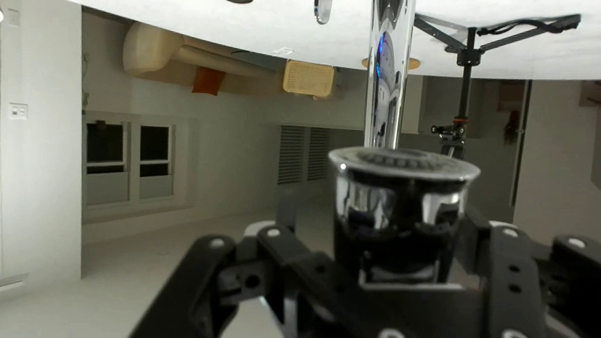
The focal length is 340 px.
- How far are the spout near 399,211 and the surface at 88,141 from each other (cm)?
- 496 centimetres
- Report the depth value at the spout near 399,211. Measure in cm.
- 11 centimetres
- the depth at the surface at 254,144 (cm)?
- 632 centimetres
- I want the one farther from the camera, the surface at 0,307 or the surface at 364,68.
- The surface at 0,307
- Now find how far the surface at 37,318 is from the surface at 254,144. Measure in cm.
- 416 centimetres
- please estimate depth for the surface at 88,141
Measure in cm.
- 427 centimetres
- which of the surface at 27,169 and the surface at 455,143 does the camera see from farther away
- The surface at 27,169
